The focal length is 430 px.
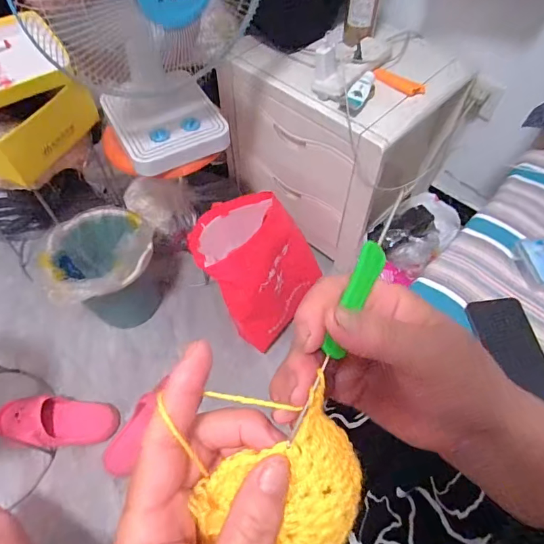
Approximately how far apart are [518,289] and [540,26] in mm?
754

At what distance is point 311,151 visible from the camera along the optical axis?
1.051 m

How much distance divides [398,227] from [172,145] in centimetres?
56.4

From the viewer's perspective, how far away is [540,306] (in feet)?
1.996

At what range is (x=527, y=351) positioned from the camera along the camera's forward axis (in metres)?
0.574

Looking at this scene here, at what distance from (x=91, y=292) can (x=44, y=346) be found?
0.331m

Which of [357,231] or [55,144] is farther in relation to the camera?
[357,231]

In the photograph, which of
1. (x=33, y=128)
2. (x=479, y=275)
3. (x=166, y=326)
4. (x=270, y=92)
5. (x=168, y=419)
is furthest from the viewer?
(x=166, y=326)

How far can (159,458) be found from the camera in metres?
0.169

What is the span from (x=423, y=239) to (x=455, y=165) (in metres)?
0.398

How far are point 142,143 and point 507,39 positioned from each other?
0.939m

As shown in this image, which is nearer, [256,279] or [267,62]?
[256,279]

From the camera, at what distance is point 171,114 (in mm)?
945

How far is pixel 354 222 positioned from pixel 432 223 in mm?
198

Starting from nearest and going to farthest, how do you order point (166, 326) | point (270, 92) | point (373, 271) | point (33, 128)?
point (373, 271) < point (33, 128) < point (270, 92) < point (166, 326)

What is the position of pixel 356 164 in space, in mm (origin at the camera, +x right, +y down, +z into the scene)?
(191, -241, 955)

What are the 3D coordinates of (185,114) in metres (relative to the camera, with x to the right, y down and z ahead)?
(-0.190, -0.347, 0.938)

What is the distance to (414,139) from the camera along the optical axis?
4.032ft

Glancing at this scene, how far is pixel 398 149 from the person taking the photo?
4.142 ft

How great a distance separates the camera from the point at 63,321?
1.158 m

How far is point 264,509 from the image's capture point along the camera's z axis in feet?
0.540

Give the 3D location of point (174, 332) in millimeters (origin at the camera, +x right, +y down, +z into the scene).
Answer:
(-272, 169, 1183)

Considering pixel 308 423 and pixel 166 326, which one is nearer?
pixel 308 423
